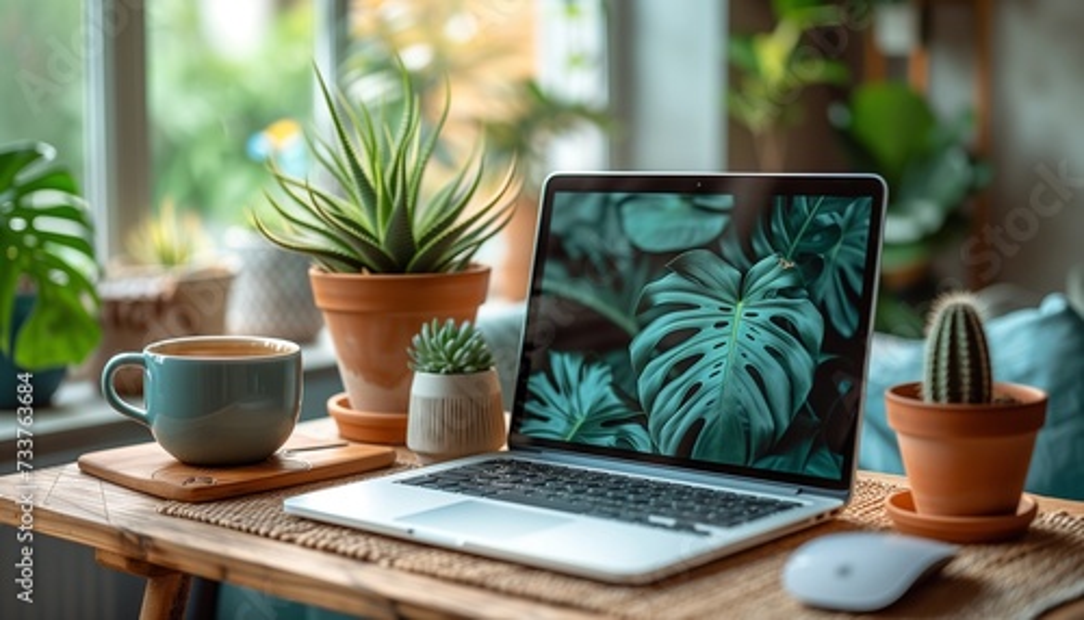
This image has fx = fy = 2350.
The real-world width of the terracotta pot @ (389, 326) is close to 0.13 m.
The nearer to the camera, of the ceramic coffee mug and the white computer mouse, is the white computer mouse.
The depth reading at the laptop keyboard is 1.52 m.
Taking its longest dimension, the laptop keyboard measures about 0.25 m.
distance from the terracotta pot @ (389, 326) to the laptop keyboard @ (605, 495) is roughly 0.30 m
